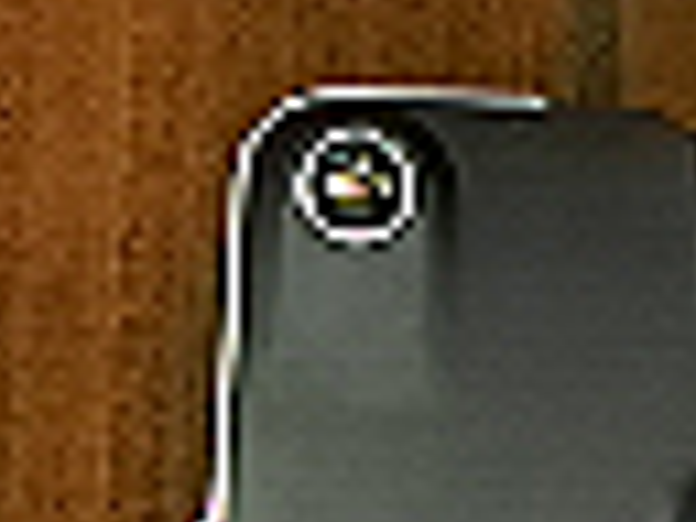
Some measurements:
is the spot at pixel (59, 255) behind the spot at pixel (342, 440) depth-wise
Yes
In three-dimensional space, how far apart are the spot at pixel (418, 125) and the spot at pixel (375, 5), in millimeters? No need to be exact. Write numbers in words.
Three hundred fifty-three millimetres
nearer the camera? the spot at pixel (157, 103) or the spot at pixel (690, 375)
The spot at pixel (690, 375)
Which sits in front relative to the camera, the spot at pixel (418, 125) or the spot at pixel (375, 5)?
The spot at pixel (418, 125)
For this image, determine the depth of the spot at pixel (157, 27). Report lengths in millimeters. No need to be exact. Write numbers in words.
Seven hundred seventy-five millimetres
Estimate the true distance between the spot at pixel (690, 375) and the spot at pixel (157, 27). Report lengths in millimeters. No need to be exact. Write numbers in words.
Five hundred three millimetres
